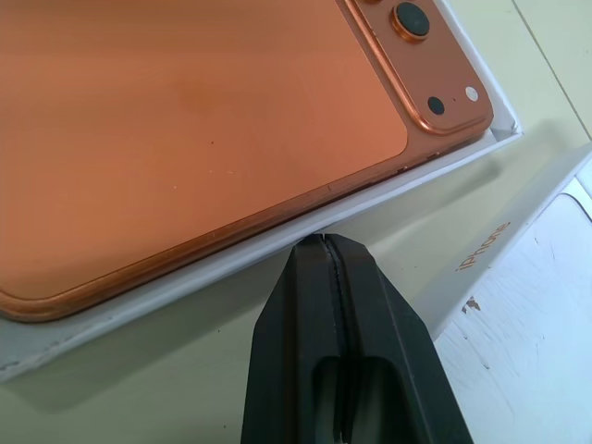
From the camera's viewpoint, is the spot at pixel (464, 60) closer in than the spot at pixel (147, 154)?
no
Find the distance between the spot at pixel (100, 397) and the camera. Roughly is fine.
Maybe 82 millimetres.
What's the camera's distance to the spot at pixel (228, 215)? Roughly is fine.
The camera is 82 millimetres from the spot at pixel (228, 215).
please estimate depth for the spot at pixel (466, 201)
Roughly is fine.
140 millimetres.
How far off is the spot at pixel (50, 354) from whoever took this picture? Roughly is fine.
That's 69 millimetres.
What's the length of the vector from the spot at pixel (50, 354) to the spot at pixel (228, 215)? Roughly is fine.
It comes to 44 millimetres.
